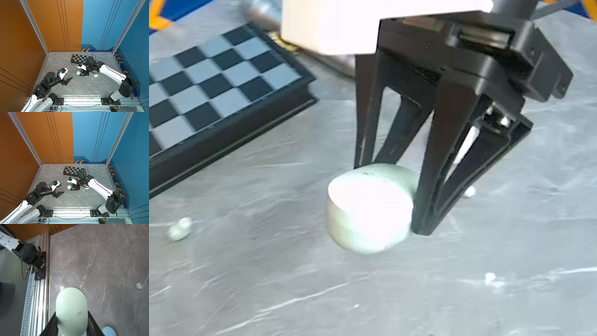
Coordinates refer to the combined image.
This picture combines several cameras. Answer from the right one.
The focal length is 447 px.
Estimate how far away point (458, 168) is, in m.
0.237
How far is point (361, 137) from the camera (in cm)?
25.1
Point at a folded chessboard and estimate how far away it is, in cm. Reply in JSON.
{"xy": [163, 127], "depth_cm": 50.4}
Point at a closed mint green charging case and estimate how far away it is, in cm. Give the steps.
Pixel: (366, 210)
Endpoints: (362, 253), (375, 164)
Apparent span = sqrt((375 - 362)^2 + (253 - 164)^2) = 90 px
Actual span ≈ 4.6 cm
Depth = focal length * actual span / apparent span = 447 * 4.6 / 90 = 22.8 cm
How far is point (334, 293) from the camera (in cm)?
41.4
